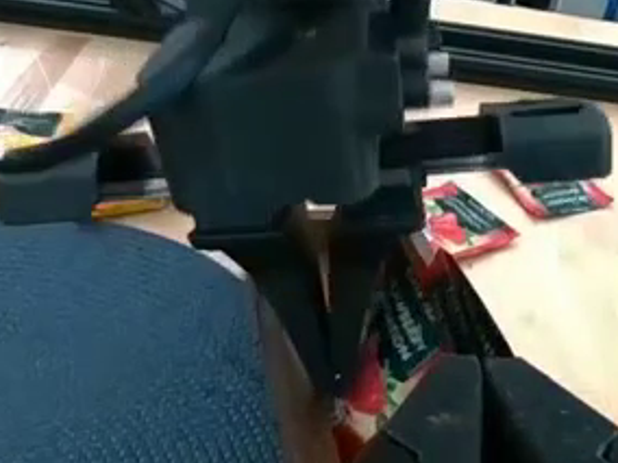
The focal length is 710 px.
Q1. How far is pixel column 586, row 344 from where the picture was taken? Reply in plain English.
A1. Pixel column 586, row 344 appears at a camera distance of 0.344 m.

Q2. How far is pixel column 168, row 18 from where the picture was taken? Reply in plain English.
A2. Pixel column 168, row 18 appears at a camera distance of 0.550 m.

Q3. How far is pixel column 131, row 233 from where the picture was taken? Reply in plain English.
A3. Pixel column 131, row 233 appears at a camera distance of 0.384 m.

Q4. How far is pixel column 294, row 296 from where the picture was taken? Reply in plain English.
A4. Pixel column 294, row 296 appears at a camera distance of 0.223 m.

